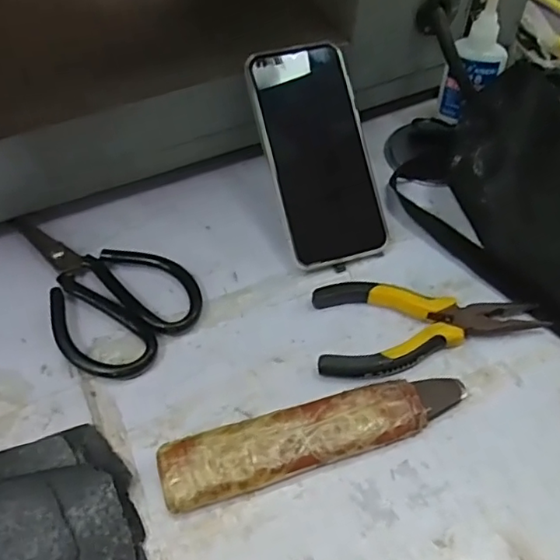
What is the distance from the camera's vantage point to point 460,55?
1.611ft

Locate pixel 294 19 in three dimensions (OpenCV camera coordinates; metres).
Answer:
(0.012, -0.221, 0.490)

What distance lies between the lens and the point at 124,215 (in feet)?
1.535

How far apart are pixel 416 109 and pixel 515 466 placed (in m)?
0.339

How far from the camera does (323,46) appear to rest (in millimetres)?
442

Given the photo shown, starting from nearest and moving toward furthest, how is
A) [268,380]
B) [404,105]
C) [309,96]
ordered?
[268,380], [309,96], [404,105]

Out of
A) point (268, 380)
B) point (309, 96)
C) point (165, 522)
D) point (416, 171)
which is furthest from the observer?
point (416, 171)

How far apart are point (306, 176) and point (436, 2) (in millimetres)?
187

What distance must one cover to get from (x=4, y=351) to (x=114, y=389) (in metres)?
0.085

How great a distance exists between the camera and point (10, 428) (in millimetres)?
361

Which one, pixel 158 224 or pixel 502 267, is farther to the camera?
pixel 158 224

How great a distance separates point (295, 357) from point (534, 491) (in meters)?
0.163

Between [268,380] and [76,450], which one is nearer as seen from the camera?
[76,450]

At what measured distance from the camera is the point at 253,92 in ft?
1.410

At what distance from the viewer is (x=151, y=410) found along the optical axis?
369 millimetres

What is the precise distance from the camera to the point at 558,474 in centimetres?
34.1

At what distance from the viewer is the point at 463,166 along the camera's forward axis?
0.435 m

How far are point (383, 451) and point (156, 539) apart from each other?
0.458ft

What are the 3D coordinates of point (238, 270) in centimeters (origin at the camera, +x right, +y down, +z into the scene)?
(-3.1, -0.7, 43.6)

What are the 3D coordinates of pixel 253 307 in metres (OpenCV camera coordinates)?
(-0.019, 0.020, 0.417)

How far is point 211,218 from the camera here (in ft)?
1.527

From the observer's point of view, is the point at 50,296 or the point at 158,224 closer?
the point at 50,296

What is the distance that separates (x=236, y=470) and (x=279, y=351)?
0.302 ft
